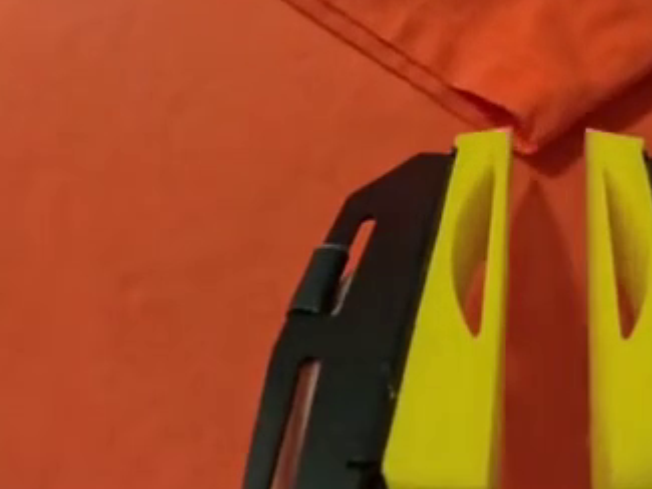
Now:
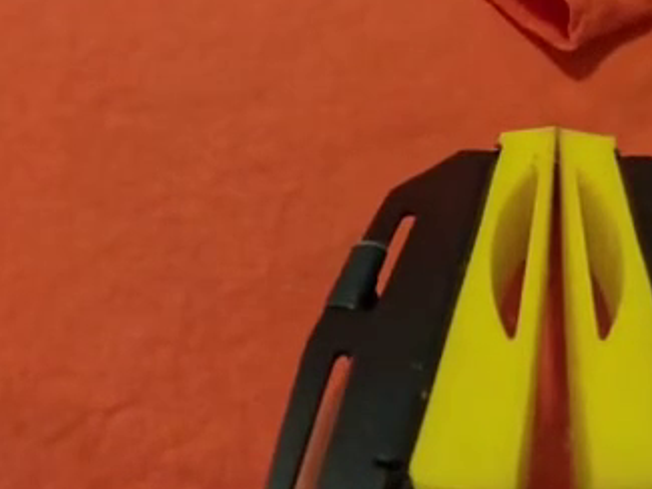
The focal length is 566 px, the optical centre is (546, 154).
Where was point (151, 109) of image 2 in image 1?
[167, 277]
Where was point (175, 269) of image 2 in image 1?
[207, 411]
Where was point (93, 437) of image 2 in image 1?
out of view
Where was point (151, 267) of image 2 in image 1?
[188, 411]
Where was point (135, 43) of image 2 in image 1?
[143, 217]
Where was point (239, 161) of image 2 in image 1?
[247, 314]
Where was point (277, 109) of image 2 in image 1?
[273, 263]
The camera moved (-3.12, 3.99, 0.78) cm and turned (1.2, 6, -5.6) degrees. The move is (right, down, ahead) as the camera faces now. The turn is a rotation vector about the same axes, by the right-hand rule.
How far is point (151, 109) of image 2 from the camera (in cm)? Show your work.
In image 1: (167, 277)
Lens distortion: too large to triangulate
Depth by eye ≈ 12.7 cm
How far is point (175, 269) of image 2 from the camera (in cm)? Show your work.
In image 1: (207, 411)
Lens distortion: too large to triangulate
Depth by eye ≈ 11.8 cm
